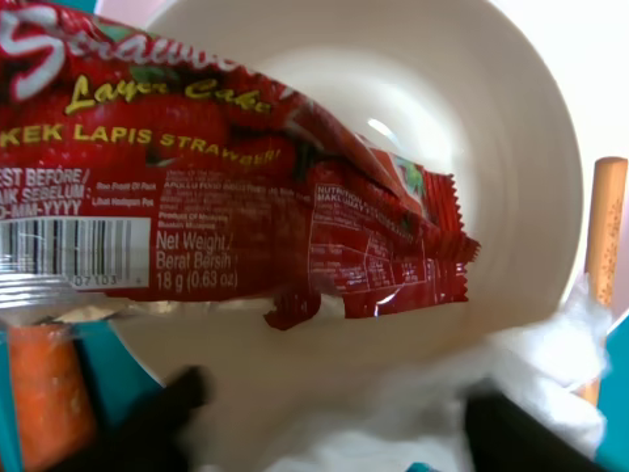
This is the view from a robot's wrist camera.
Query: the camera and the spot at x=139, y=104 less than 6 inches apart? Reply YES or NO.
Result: YES
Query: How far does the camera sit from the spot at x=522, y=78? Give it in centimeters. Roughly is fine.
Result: 10 centimeters
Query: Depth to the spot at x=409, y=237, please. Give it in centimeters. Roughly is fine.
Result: 11 centimeters
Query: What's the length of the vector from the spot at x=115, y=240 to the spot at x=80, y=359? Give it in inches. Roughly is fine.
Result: 3 inches
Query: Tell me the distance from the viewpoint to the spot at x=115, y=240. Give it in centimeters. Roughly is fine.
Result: 10 centimeters
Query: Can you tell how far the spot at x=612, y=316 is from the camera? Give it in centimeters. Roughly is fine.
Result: 13 centimeters
